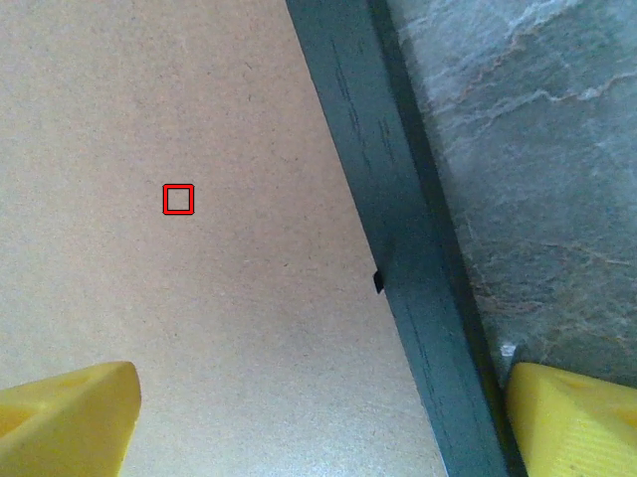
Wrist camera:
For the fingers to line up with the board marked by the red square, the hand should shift 45 millimeters left.
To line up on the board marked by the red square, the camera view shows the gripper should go up.
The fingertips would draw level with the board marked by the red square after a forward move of 44 millimeters.
